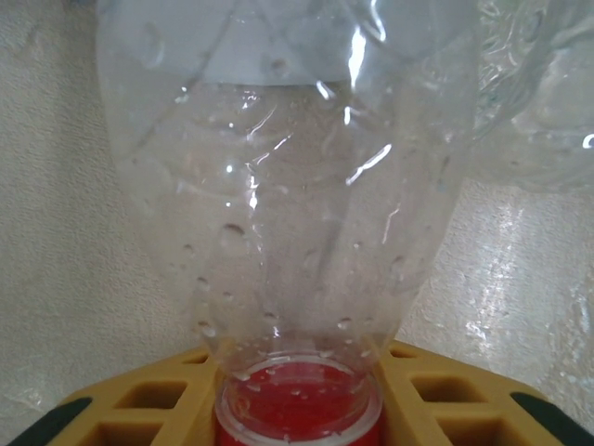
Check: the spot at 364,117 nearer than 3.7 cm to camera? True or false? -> False
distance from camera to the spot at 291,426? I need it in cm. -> 6.0 cm
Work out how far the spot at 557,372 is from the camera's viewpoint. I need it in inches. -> 3.9 in
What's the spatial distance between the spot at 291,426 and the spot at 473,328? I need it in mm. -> 62 mm
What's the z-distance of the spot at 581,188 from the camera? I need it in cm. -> 9.7 cm
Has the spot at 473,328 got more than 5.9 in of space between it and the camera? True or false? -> False
